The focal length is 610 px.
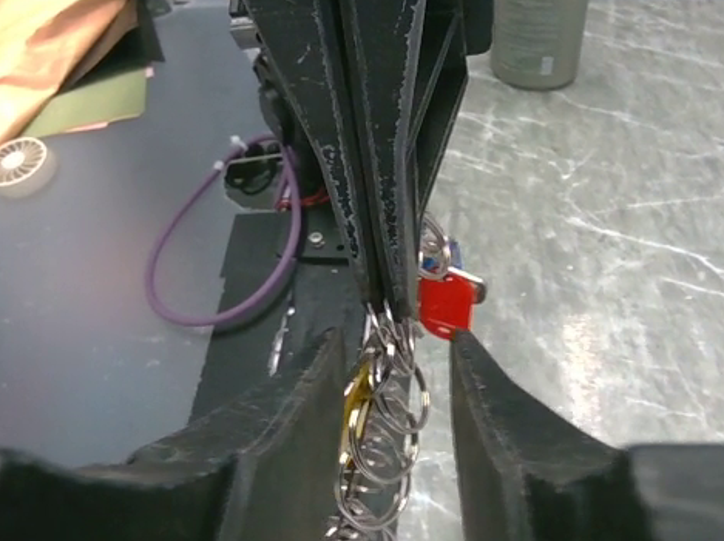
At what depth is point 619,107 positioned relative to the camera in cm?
54.8

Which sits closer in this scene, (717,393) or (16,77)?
(717,393)

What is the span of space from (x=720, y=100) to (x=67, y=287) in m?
0.605

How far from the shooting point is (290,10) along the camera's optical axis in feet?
0.409

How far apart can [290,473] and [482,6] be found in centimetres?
13.3

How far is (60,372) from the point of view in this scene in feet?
1.597

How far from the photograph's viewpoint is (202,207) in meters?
0.555

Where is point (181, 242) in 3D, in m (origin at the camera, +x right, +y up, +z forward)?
(-0.154, 0.024, 0.537)

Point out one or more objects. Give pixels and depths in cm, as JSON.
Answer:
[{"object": "yellow key", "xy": [355, 396], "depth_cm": 14.5}, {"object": "red key", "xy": [448, 301], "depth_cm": 18.7}]

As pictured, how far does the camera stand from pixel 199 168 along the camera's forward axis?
0.583 m

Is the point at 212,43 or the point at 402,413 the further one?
the point at 212,43

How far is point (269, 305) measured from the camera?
0.486 metres

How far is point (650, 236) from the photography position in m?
0.468

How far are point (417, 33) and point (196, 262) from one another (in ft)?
1.401

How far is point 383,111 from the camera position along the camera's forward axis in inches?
5.13

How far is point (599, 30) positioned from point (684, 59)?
92 mm

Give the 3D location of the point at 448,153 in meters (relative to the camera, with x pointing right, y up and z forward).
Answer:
(0.080, 0.107, 0.551)

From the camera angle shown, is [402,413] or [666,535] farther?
[402,413]
